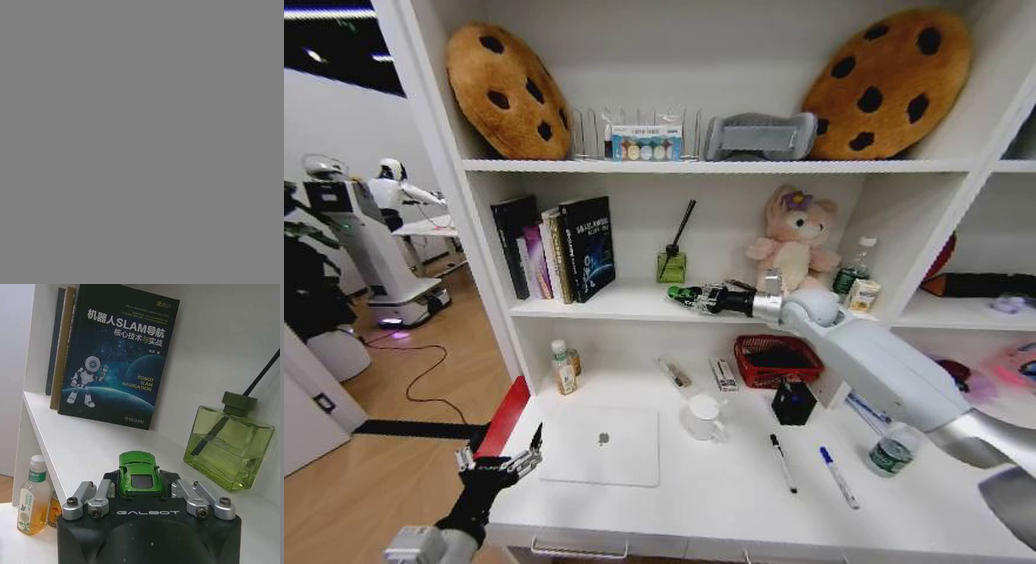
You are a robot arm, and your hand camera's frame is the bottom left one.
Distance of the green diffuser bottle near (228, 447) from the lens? 29.1cm
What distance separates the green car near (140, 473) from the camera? 19.3cm
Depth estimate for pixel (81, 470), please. 25.3cm
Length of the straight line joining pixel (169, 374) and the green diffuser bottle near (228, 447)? 21.8cm
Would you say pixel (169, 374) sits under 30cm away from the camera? no
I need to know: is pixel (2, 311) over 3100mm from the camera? no
